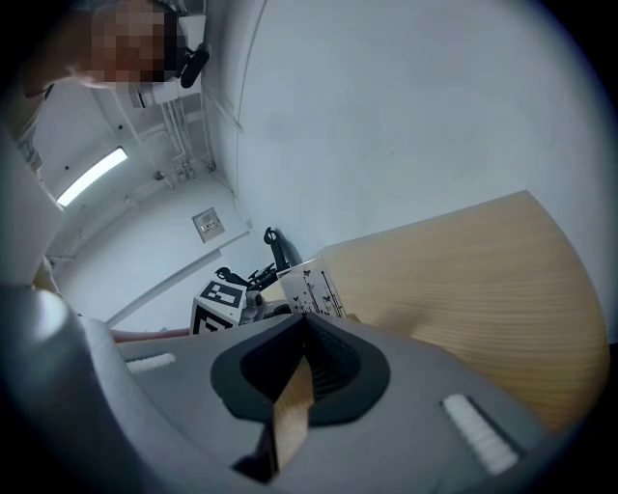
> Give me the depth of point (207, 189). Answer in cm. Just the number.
251.0
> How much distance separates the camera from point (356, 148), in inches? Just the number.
19.6
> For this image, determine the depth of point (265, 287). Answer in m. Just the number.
1.353
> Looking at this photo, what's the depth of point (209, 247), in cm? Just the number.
241.9
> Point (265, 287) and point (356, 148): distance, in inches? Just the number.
51.6
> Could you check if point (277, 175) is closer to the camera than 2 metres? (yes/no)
Yes
